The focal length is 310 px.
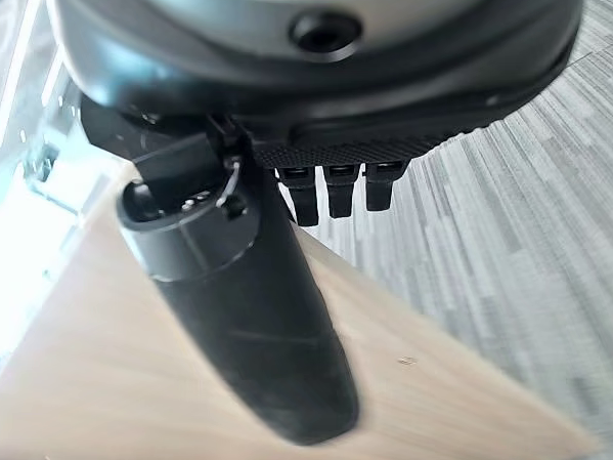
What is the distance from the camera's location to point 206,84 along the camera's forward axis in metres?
0.048

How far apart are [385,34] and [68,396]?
19.0 centimetres

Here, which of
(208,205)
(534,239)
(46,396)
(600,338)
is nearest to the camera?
(208,205)

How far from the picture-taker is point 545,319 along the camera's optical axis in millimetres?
652

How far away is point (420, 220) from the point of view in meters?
1.063

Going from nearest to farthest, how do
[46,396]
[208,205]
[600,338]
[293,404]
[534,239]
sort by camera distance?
[208,205] → [293,404] → [46,396] → [600,338] → [534,239]

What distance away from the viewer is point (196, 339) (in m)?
0.073

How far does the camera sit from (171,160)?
5.7 centimetres

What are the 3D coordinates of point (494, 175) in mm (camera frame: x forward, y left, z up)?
(932, -556, 159)

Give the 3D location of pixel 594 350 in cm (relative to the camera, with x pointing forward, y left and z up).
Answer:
(56.9, -53.5, -22.5)

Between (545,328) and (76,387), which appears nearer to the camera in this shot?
(76,387)

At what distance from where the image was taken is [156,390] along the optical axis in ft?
0.502

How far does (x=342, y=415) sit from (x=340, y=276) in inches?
2.08

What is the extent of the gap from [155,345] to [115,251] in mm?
53

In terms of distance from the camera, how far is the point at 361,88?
0.165 ft

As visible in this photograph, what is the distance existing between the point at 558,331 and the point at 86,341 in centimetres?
79.9

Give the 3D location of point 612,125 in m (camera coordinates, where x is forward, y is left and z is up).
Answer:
(0.756, -0.735, 0.250)

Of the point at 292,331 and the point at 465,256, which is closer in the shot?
the point at 292,331

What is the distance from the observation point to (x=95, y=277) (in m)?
0.112

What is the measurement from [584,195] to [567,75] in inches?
16.88

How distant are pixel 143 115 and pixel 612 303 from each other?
82.4 cm

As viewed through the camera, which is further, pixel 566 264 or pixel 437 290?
pixel 437 290

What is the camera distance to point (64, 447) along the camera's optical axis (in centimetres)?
16.1
